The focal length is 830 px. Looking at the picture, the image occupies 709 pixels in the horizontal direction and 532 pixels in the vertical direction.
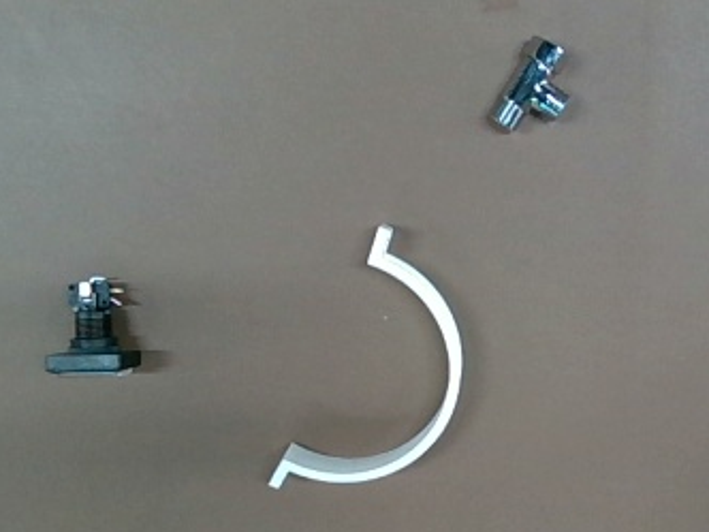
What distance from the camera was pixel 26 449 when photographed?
615 mm

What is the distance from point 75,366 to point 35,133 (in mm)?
154

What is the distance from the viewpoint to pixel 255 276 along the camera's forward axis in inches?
22.39

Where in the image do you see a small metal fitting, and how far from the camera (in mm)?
(534,86), 509 mm

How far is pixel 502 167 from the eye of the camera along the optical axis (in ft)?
1.743

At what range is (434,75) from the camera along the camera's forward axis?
0.530 m

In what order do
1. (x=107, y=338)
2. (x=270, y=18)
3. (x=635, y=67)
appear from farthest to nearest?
(x=107, y=338) → (x=270, y=18) → (x=635, y=67)

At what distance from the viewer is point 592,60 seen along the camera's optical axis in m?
0.512

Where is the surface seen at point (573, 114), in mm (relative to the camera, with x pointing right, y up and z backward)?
(140, 97, -519)

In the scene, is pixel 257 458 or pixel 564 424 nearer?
pixel 564 424

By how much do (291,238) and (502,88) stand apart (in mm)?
168

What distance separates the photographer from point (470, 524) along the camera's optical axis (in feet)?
1.879

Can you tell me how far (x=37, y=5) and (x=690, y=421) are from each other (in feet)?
1.658

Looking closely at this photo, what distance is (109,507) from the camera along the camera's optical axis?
61.3 centimetres

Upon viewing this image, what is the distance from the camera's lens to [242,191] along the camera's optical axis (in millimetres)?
561

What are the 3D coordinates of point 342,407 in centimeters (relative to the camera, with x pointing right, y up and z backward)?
(-0.7, -9.7, -57.3)

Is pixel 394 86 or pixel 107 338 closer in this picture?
pixel 394 86

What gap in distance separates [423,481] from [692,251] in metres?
0.243
